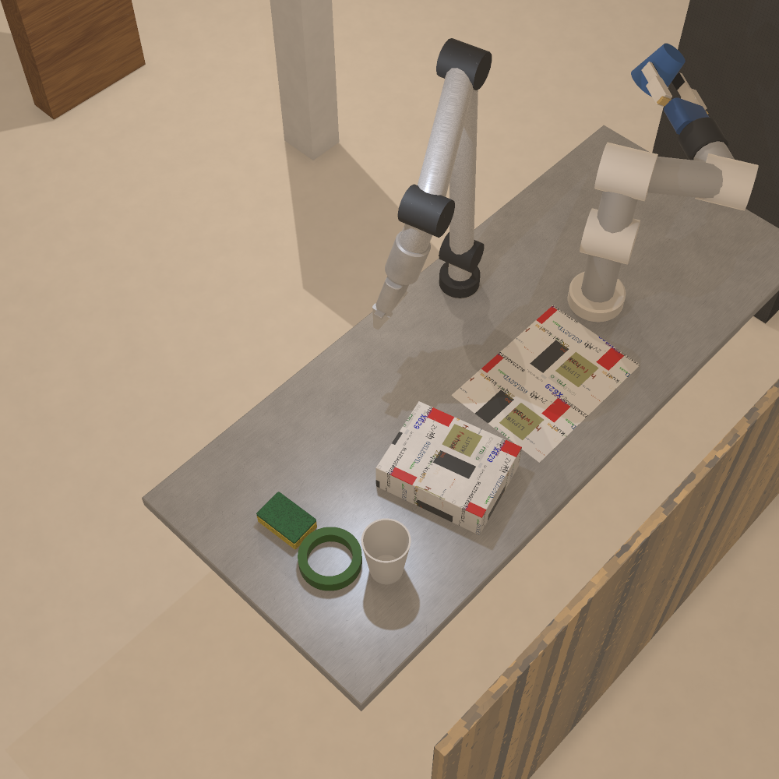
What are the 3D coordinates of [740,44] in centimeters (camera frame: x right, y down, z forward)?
(79.8, -78.6, 259.8)

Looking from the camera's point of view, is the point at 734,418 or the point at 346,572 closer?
the point at 346,572

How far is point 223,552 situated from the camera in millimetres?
1918

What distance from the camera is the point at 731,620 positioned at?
2.603m

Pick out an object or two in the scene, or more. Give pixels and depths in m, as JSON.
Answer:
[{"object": "cup", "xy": [662, 64], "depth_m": 2.163}, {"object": "box", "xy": [448, 467], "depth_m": 1.939}]

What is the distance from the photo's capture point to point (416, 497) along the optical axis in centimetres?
194.6

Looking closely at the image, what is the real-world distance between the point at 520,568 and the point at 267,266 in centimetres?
114.6

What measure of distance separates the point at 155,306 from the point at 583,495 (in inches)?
49.97

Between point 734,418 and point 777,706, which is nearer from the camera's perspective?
point 777,706

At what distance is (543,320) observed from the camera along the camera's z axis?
2.203 metres

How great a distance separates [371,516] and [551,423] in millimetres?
375

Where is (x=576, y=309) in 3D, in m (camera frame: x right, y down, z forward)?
(0.359, -0.154, 2.198)

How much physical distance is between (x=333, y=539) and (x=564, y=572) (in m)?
0.922

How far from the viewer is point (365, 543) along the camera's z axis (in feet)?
6.033

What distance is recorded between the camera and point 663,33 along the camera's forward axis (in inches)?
150.11

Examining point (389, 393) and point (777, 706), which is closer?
point (389, 393)

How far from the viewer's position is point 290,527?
1913 mm

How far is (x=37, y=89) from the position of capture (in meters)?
3.516
